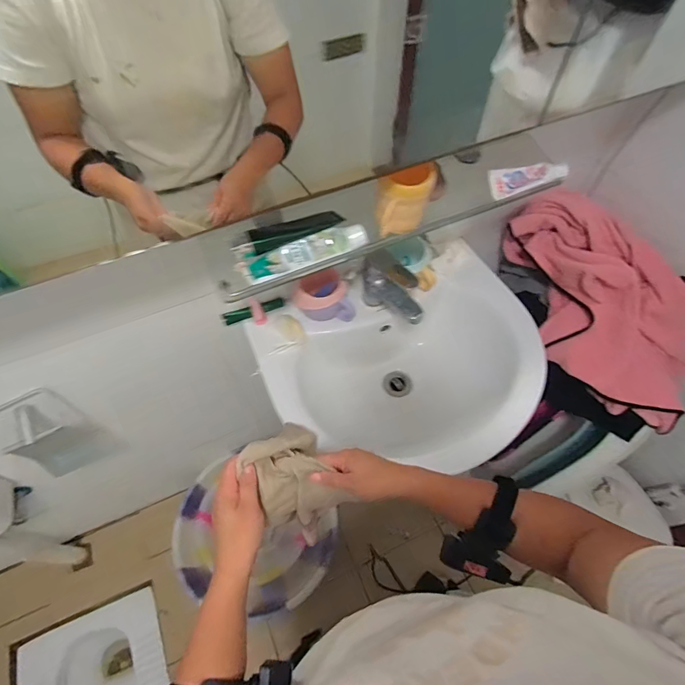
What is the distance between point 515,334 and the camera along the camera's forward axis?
0.725 m

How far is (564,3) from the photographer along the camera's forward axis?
0.759m

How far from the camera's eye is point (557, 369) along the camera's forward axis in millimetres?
855

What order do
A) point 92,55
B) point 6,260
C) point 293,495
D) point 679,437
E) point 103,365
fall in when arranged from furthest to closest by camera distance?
1. point 6,260
2. point 103,365
3. point 679,437
4. point 92,55
5. point 293,495

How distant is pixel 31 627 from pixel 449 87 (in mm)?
2309

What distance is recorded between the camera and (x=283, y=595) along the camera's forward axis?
1151 millimetres

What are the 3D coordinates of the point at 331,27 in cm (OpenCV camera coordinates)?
(-4.3, -122.6, 158.2)

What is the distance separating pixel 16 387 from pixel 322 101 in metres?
1.691

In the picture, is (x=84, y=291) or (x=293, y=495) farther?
(x=84, y=291)

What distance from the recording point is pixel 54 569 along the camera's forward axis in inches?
49.16

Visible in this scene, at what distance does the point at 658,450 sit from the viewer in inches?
39.47

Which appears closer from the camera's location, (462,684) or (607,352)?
(462,684)

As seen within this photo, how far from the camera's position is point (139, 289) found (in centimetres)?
113.4

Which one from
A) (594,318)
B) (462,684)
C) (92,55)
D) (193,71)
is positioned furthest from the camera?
(594,318)

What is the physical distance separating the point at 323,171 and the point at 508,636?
2.221 meters

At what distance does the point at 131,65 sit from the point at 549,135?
0.813 metres

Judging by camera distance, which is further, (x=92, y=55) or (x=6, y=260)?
(x=6, y=260)

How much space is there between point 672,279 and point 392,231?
56.2cm

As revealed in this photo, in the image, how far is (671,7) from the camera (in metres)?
0.630

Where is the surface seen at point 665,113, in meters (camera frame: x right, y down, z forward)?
(0.555, -0.393, 0.699)

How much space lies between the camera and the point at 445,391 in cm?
81.2

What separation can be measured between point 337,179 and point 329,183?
0.054 m

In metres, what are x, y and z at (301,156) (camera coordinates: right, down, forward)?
(-0.215, -0.970, 2.121)
